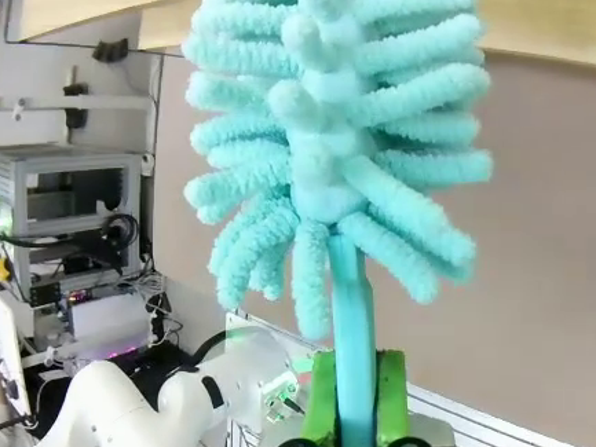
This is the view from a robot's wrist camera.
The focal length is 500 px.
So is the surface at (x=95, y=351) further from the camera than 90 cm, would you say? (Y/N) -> Y
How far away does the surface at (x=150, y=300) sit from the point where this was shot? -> About 243.8 cm
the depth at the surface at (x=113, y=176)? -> About 225.4 cm
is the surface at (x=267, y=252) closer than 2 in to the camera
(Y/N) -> N
